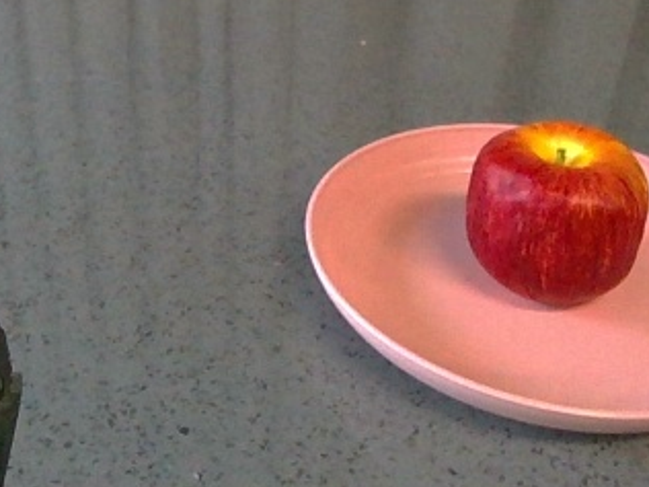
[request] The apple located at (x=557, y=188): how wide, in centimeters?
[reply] roughly 7 cm
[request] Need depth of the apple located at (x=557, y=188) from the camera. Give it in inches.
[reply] 12 in, roughly.
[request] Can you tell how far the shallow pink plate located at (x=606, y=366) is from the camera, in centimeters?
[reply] Estimated at 31 cm.
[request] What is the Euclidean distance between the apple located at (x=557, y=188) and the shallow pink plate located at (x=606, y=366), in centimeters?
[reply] They're about 7 cm apart.
